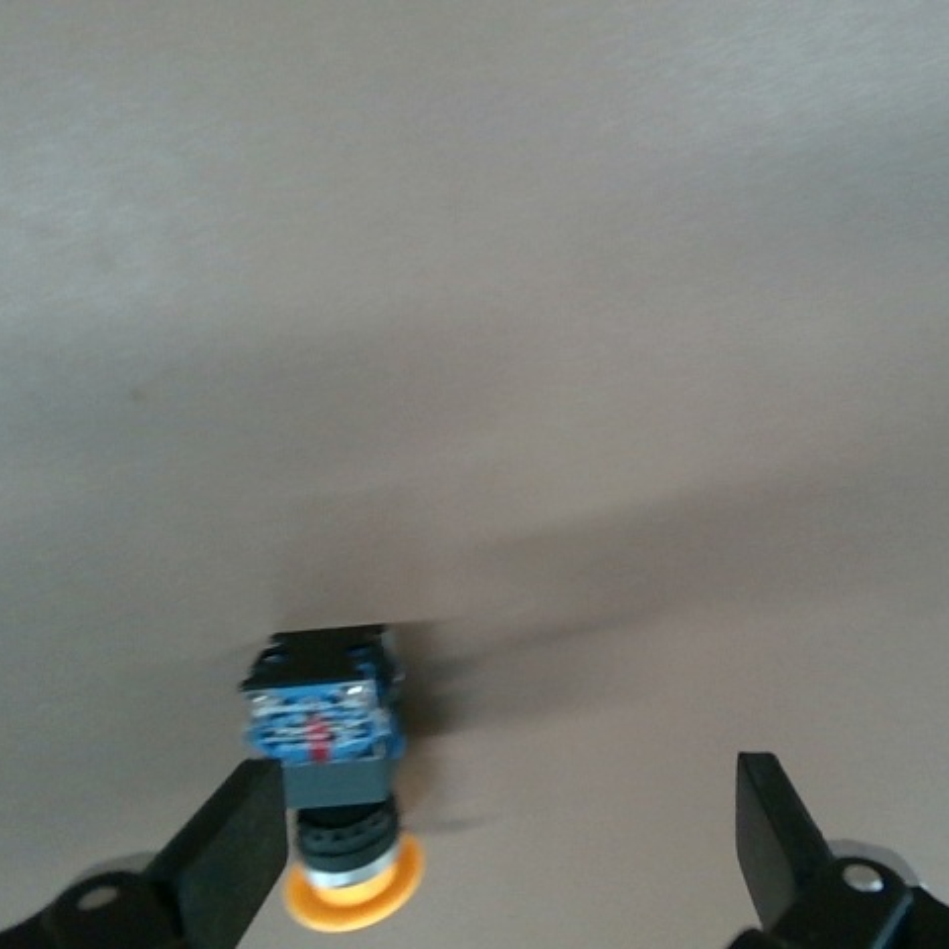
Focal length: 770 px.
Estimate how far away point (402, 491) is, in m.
0.205
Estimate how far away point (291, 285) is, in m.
0.185
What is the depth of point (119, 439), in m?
0.194
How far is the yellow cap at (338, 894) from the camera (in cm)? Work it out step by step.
Actual size ≈ 3.8 cm
Edges: (289, 909), (422, 869)
Apparent size = sqrt((422 - 289)^2 + (909 - 869)^2) = 139 px
Distance = focal length * actual size / apparent size = 770 * 3.8 / 139 = 21.1 cm
